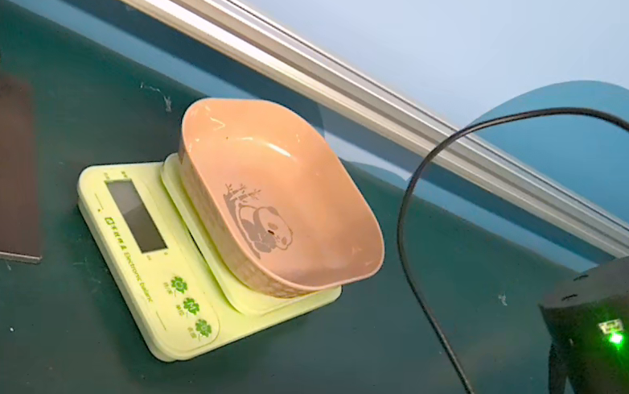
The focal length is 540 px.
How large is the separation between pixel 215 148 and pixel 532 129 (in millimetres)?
409

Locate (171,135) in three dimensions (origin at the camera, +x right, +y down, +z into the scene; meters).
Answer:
(-0.113, -0.043, 0.419)

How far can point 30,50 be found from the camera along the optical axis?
372mm

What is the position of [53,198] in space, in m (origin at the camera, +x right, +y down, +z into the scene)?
(-0.158, 0.001, 0.308)

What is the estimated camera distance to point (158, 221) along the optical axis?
0.322 meters

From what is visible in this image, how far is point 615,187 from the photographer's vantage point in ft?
2.427

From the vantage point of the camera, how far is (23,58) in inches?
14.26

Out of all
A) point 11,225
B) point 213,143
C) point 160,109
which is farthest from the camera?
point 160,109

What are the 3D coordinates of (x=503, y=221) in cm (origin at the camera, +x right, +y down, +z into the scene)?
(21.6, 3.3, 69.5)

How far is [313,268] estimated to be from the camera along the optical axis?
346 mm

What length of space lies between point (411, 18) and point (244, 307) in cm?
31.4

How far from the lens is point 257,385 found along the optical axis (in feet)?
1.073

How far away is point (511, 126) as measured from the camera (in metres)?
0.638

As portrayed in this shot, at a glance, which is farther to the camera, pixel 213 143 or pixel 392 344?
pixel 392 344

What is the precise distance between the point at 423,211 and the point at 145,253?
370 mm

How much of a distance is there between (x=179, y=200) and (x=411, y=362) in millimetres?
232

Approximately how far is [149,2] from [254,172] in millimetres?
134

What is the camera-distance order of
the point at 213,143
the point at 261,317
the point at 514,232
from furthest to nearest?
1. the point at 514,232
2. the point at 213,143
3. the point at 261,317

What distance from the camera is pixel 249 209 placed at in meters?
0.358

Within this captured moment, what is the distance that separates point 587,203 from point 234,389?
1.719ft

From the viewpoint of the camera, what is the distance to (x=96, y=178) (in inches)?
12.46

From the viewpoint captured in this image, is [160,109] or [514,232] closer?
[160,109]

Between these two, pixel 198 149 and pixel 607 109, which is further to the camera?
pixel 607 109
